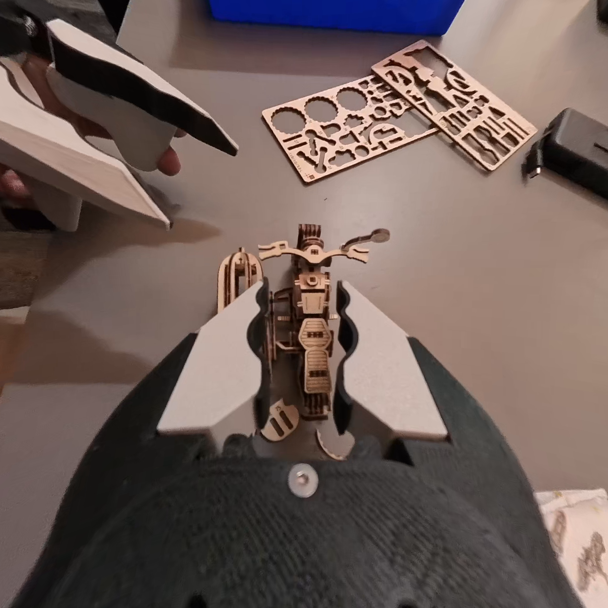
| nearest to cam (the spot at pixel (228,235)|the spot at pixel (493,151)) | the spot at pixel (228,235) |
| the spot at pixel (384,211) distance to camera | 22.9 centimetres |
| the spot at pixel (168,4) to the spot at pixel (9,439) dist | 42.8 centimetres |
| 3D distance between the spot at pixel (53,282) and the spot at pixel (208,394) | 20.2 centimetres |
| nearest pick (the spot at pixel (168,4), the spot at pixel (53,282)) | the spot at pixel (53,282) |
